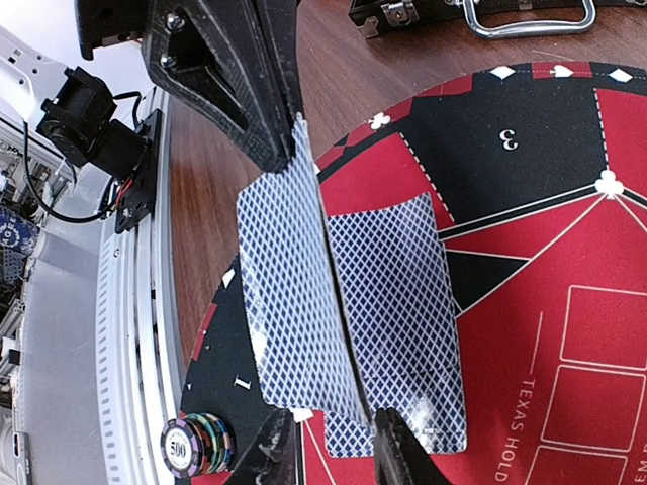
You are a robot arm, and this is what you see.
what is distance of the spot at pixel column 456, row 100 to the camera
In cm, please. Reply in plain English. The spot at pixel column 456, row 100 sits 20.1 centimetres from the camera.
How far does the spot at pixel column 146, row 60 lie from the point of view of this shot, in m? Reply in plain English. The estimated depth of the spot at pixel column 146, row 60 from the camera is 0.116 metres.
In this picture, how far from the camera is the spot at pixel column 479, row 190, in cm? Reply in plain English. In this image, the depth of the spot at pixel column 479, row 190 is roughly 17.3 centimetres.
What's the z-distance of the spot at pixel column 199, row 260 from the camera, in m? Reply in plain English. From the viewpoint of this photo, the spot at pixel column 199, row 260 is 0.265 metres away.
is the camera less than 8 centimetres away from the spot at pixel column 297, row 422 no
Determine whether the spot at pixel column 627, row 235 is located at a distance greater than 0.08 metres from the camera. yes
